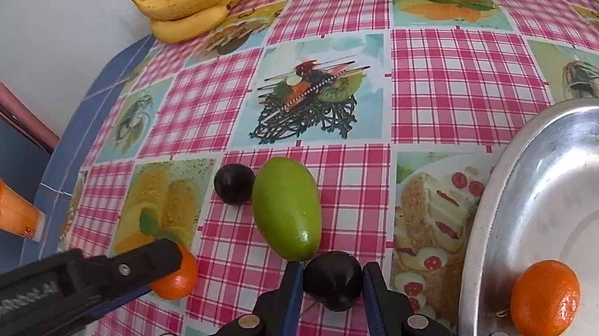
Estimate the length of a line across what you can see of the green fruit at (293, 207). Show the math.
Physical size ≈ 3.4 cm
Edges: (253, 215), (319, 203)
Size in pixels = √((319 - 253)² + (215 - 203)²) = 67 px
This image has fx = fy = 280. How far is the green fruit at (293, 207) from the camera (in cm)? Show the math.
Depth = focal length · physical size / size in pixels = 280 · 3.4 / 67 = 14.2 cm
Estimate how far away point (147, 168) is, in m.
0.221
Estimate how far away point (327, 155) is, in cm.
17.3
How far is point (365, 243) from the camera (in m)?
0.145
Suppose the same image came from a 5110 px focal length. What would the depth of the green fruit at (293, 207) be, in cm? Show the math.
Depth = focal length · physical size / size in pixels = 5110 · 3.4 / 67 = 259.3 cm
